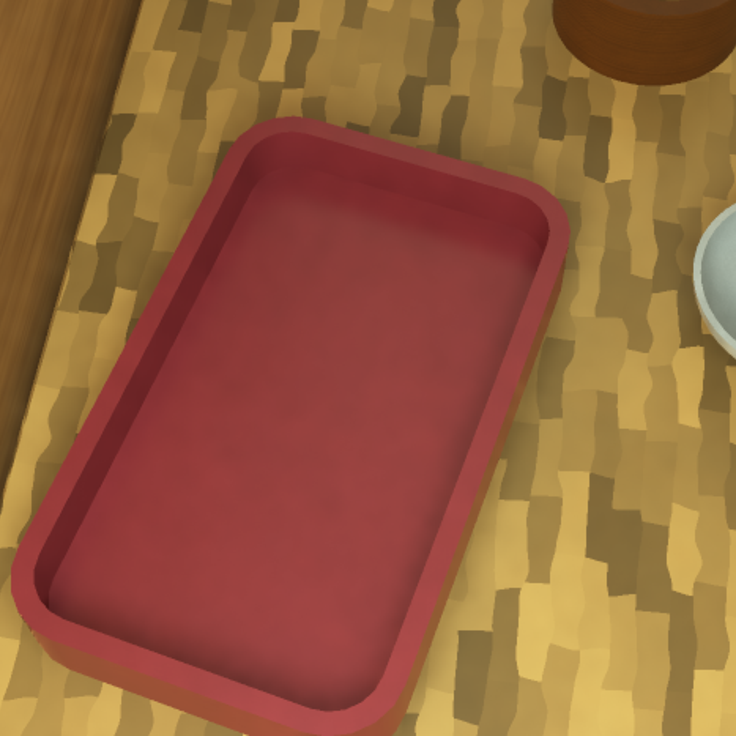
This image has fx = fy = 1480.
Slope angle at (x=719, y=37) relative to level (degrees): 90°
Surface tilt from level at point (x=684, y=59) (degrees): 90°
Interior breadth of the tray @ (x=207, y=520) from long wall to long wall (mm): 137 mm
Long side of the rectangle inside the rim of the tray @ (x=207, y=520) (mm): 239 mm
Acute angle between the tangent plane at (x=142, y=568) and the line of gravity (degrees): 90°
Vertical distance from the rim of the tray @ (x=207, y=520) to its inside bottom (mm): 25 mm
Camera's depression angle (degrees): 60°
